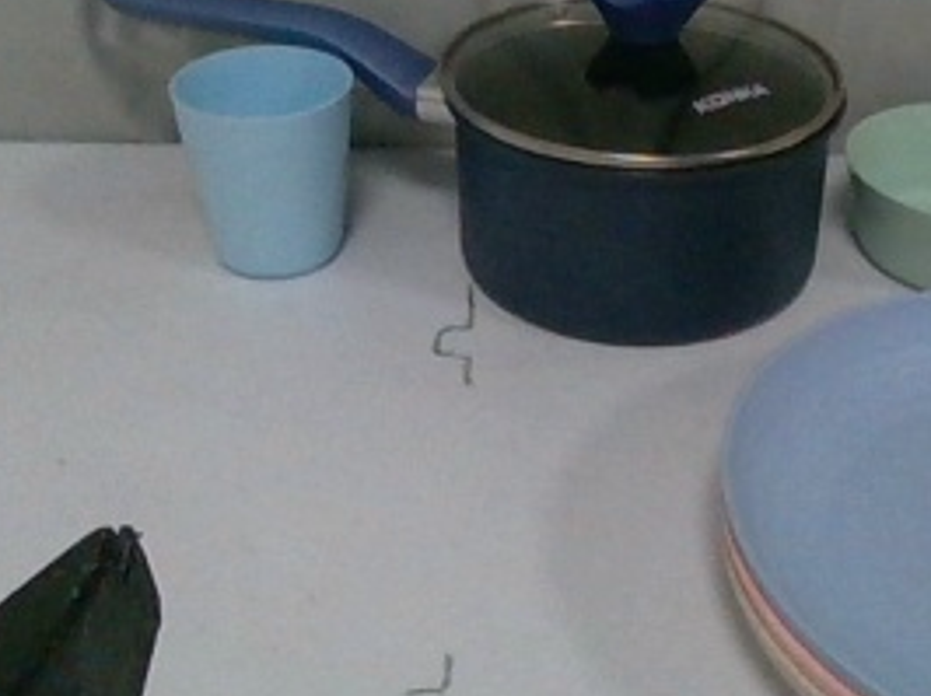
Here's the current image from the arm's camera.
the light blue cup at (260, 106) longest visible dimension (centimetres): 10.2
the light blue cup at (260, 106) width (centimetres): 6.3
